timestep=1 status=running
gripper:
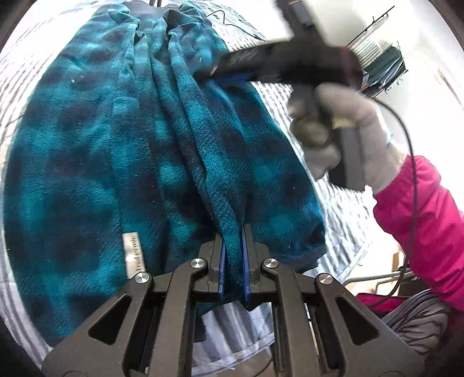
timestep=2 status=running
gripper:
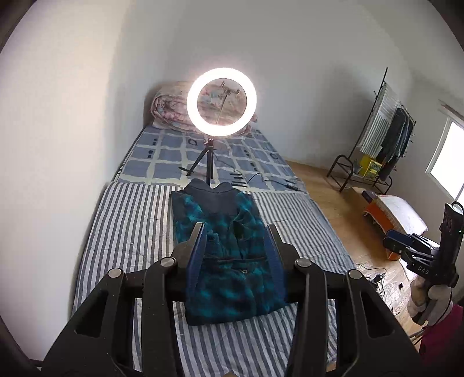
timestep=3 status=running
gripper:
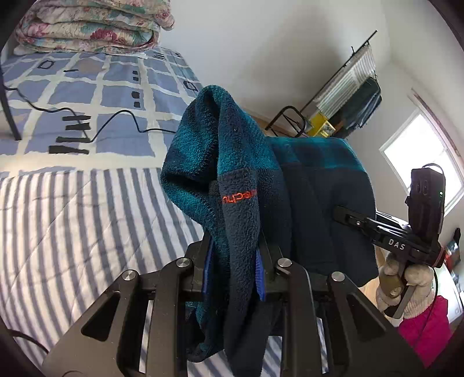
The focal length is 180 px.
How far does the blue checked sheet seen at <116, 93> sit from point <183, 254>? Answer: Measured point to point, point <183, 254> and the blue checked sheet seen at <116, 93> are 41.1 cm apart.
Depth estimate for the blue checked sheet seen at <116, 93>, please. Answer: Along the camera's viewing axis, the blue checked sheet seen at <116, 93> is 34.3 cm out.
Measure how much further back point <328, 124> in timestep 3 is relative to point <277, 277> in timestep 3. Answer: Depth-wise, point <328, 124> in timestep 3 exceeds point <277, 277> in timestep 3 by 188.0 cm.
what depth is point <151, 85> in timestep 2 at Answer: The range from the camera to point <151, 85> in timestep 2 is 95.6 cm.
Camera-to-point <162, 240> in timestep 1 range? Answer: Point <162, 240> in timestep 1 lies at roughly 11.8 cm from the camera.
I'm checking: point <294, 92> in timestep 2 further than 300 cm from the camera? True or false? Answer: false
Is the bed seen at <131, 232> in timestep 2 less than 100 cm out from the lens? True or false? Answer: true
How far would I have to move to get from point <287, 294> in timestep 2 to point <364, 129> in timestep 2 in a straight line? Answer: The vector from point <287, 294> in timestep 2 to point <364, 129> in timestep 2 has a length of 260.5 cm.
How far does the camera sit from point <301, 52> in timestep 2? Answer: In camera coordinates, point <301, 52> in timestep 2 has a depth of 144.9 cm.
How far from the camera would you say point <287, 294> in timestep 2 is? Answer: By my estimate, point <287, 294> in timestep 2 is 6.3 cm from the camera.
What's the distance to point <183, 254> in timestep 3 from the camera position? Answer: The camera sees point <183, 254> in timestep 3 at a depth of 22.0 cm.
